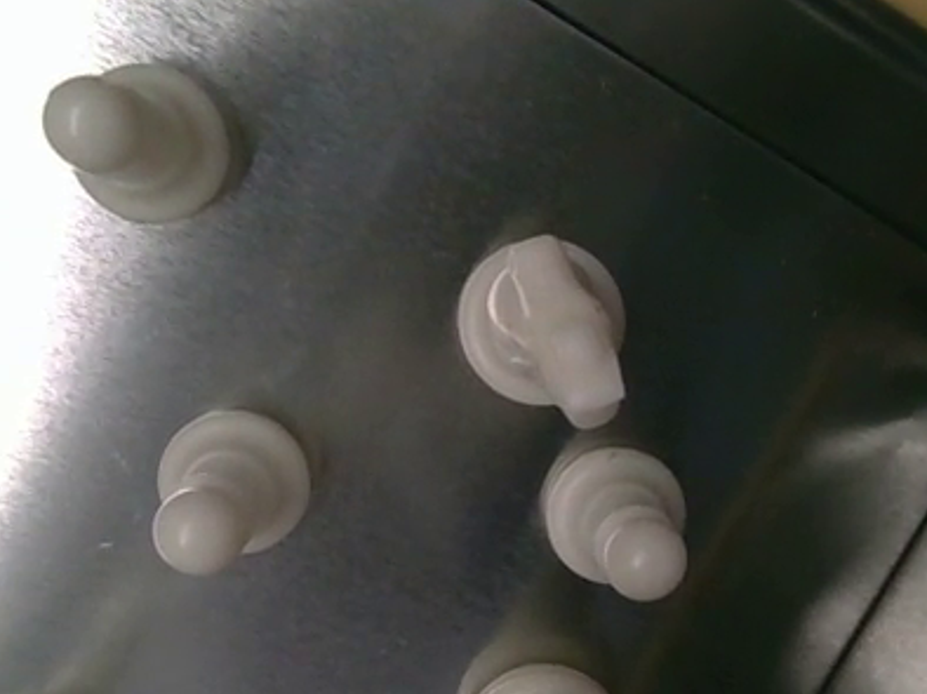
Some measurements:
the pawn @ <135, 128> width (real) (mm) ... 16
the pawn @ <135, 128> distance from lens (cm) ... 9.7
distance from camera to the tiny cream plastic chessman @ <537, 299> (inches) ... 3.9
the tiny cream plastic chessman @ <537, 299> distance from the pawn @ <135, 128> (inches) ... 1.7
